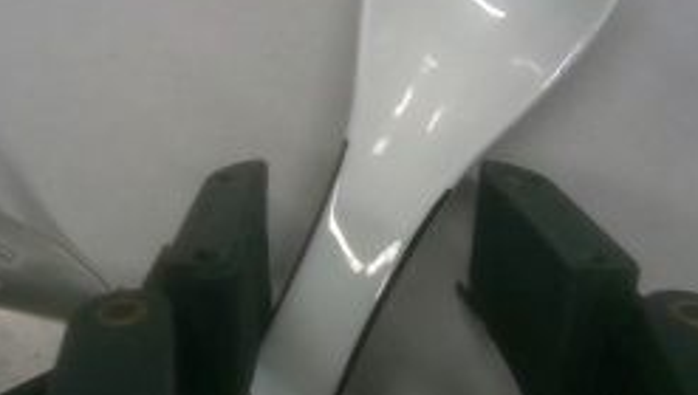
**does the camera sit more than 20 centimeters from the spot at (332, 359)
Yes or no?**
No

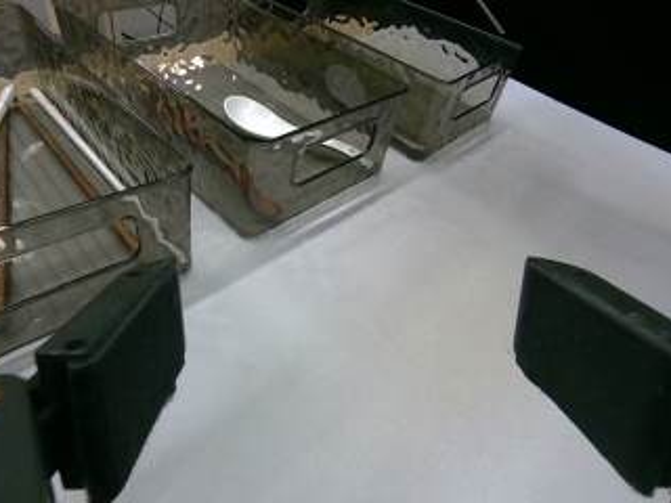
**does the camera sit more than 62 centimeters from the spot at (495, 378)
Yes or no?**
No

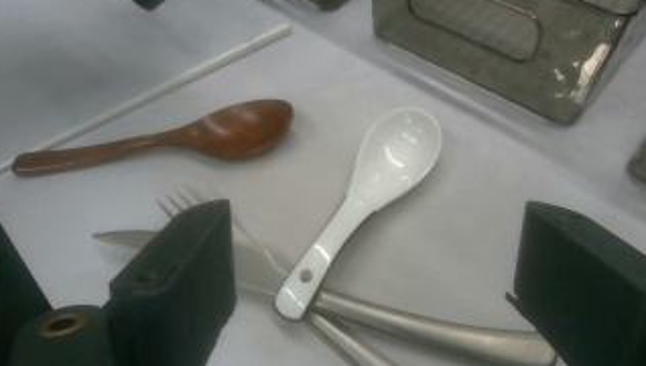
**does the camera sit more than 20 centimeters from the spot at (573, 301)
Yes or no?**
No

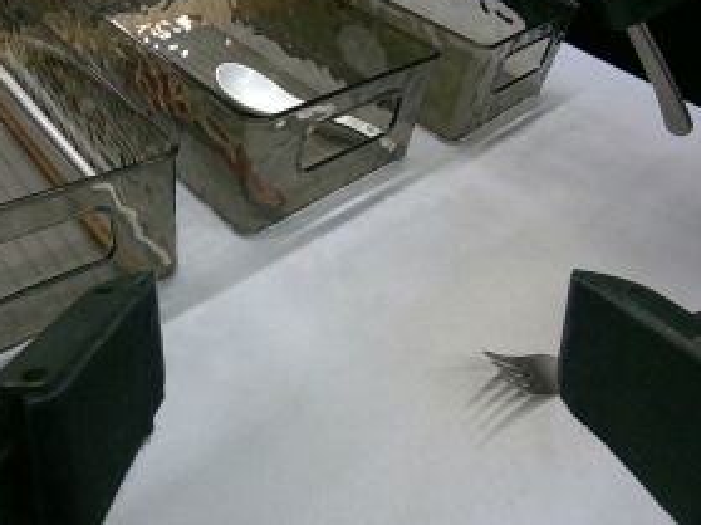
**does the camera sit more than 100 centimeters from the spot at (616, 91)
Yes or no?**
No

